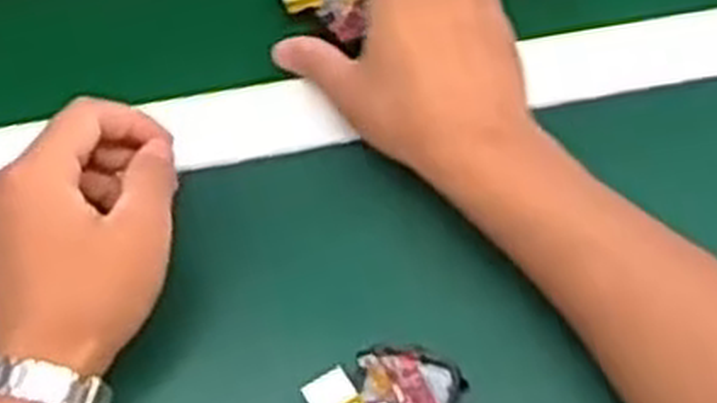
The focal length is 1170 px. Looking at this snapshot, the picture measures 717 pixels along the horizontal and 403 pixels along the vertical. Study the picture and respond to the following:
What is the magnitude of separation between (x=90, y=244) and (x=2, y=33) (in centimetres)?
18.3

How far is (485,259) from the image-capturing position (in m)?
0.518

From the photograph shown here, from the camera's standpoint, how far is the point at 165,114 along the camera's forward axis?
1.902 ft

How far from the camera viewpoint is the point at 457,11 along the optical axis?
0.522 m

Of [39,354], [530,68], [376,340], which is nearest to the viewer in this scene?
[39,354]

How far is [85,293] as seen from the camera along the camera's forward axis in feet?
1.535

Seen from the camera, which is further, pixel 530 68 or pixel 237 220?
pixel 530 68

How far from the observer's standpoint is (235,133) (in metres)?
0.564

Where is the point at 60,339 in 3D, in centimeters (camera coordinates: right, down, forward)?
(-11.5, 5.3, 46.6)

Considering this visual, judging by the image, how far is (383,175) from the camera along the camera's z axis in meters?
0.539

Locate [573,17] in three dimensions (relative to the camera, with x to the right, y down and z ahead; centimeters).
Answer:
(11.3, -9.7, 60.8)

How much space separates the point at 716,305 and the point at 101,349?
240 millimetres

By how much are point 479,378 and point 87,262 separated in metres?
0.169

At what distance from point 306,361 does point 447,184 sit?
0.320 ft

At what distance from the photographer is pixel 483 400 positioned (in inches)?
19.56

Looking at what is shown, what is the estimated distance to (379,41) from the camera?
526mm

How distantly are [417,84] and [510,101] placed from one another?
0.144 feet

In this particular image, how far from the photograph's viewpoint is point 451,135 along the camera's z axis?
0.506 metres

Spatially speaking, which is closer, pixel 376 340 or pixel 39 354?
pixel 39 354

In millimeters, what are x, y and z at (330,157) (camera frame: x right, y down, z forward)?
(-13, -21, 548)

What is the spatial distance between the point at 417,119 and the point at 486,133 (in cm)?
3.3

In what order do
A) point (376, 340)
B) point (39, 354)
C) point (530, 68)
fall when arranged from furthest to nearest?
point (530, 68)
point (376, 340)
point (39, 354)

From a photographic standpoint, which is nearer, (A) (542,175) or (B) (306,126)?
(A) (542,175)
